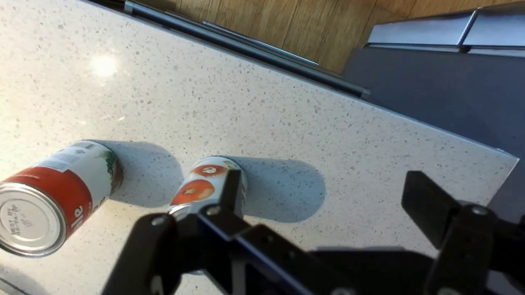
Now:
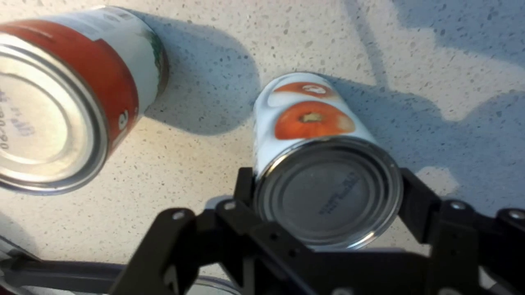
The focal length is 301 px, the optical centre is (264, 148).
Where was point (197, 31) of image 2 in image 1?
[136, 145]
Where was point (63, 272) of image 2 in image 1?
out of view
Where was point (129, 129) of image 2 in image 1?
[87, 214]
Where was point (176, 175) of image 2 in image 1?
hidden
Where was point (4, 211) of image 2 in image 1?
[30, 275]
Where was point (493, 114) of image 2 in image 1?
[348, 169]
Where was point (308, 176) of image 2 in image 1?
hidden
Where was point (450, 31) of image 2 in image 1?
[294, 123]
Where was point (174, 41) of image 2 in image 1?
[124, 153]
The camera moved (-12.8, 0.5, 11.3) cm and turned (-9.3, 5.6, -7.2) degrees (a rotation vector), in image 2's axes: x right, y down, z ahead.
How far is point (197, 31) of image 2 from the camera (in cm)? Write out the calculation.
Match in image 1: (136, 145)
Lens distortion: small
Corrected for the turn = (136, 145) rotated by (9.3, -5.6, 7.2) degrees = (101, 75)
Disparity in x = 101 - 197 = -96 px
Pixels from centre = 101 - 264 = -163 px
Depth = (focal length × move right - pixels from centre × move ahead) / disparity = (301 × (-12.8) - (-163) × 11.3) / (-96) = (-3852.8 - (-1841.9)) / (-96) = -2010.9 / (-96) = 20.9 cm
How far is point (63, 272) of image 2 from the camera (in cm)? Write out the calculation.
Match in image 1: out of view, so can't triangulate
Depth by eye ≈ 31.0 cm
